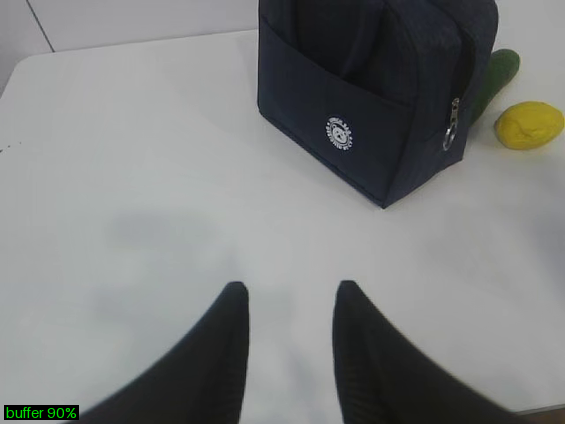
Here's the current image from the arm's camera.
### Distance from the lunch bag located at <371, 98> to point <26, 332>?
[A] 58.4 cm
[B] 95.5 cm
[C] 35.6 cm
C

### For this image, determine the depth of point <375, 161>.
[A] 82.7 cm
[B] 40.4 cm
B

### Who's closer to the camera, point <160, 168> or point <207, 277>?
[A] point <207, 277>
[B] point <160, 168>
A

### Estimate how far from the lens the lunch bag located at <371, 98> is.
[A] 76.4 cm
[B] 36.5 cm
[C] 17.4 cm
B

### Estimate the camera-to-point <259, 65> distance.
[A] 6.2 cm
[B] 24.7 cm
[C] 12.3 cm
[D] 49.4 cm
D

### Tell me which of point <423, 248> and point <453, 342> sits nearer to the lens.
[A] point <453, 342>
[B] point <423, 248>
A

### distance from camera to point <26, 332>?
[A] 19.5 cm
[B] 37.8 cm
B

